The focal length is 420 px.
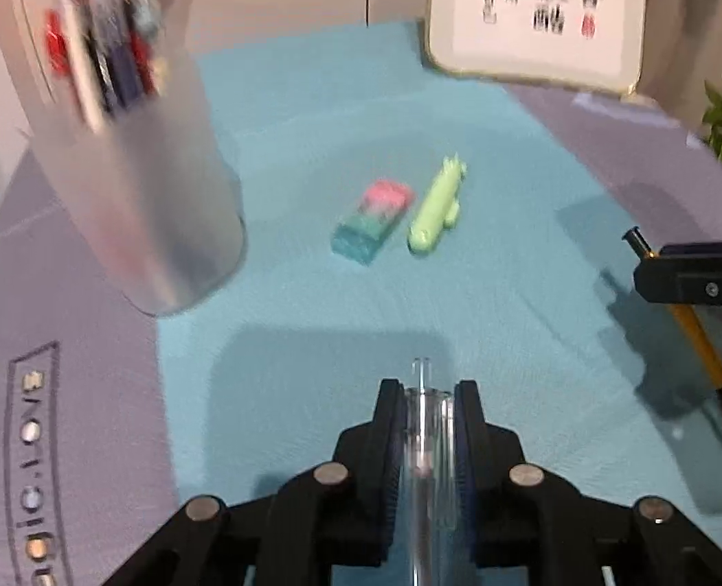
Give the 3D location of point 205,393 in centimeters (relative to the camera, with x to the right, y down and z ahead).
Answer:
(-6.3, 3.9, 15.7)

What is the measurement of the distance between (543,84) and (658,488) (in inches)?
12.10

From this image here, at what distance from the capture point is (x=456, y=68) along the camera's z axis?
29.3 cm

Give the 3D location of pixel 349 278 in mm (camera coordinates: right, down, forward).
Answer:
(-5, -6, 186)

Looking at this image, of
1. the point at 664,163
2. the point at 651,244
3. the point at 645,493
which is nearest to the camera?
the point at 645,493

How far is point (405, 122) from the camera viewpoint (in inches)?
10.12

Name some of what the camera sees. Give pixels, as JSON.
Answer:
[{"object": "round worktop", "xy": [88, 458]}, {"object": "clear plastic pen", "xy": [422, 499]}]

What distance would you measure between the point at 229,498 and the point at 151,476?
3.4 cm

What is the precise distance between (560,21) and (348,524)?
36.5 cm

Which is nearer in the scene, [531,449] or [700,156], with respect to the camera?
[531,449]

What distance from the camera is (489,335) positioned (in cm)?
16.4

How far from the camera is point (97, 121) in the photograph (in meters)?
0.135

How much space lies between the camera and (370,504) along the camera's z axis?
0.242ft

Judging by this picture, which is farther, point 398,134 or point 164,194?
point 398,134

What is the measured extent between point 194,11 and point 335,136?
0.437 meters

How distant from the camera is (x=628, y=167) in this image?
0.228m

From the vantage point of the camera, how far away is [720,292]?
100 millimetres

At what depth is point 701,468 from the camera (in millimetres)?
117
